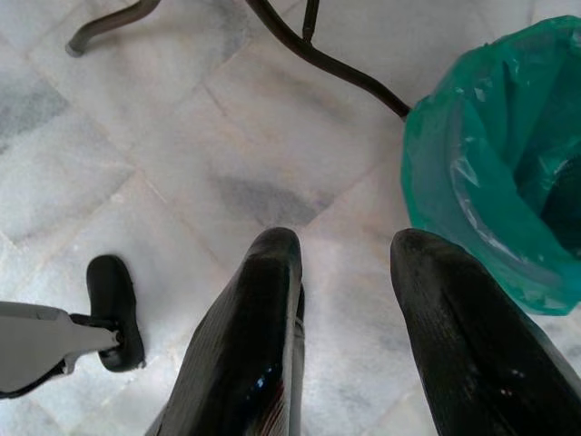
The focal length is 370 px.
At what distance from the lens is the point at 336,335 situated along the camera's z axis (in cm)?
62.4

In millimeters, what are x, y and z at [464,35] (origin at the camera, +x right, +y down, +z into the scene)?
(325, -337, 686)

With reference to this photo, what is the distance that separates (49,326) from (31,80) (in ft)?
1.687

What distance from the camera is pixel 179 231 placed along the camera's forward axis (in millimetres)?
641

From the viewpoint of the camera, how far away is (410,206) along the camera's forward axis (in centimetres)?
44.3

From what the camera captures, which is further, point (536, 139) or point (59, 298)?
point (59, 298)

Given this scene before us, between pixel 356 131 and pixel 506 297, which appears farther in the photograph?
pixel 356 131

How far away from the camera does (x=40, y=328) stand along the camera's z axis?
390mm

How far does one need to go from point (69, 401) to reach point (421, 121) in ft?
2.318

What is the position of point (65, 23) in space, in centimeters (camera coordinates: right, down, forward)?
(-43.0, -36.5, 69.3)

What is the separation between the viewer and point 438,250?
0.079 m

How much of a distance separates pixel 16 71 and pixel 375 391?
869 mm

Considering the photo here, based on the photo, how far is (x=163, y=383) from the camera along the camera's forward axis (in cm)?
61.5

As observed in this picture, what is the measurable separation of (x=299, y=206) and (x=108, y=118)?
38.5cm

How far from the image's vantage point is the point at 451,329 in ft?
0.206

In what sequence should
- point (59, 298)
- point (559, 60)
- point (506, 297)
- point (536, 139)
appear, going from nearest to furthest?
point (506, 297) → point (559, 60) → point (536, 139) → point (59, 298)

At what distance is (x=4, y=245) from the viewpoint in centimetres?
64.4

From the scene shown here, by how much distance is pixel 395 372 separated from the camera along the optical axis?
2.026 feet

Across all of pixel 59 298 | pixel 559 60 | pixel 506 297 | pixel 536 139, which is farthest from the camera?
pixel 59 298

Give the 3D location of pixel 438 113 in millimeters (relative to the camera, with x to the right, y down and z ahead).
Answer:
(160, -110, 397)

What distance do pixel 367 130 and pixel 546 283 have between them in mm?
389

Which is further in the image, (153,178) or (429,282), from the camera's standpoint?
(153,178)

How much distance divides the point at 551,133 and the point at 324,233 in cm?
35.5
